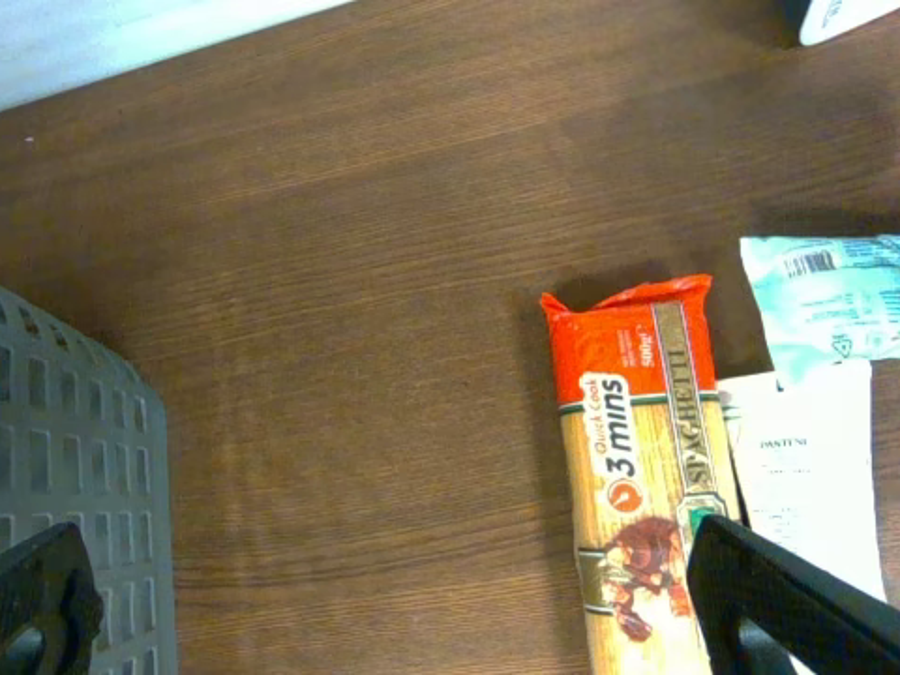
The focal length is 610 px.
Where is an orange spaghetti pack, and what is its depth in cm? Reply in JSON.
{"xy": [640, 404], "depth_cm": 32.2}
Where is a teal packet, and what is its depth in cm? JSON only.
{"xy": [844, 310], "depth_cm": 31.7}
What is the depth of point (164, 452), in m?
0.403
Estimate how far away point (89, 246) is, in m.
0.465
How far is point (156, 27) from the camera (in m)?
0.474
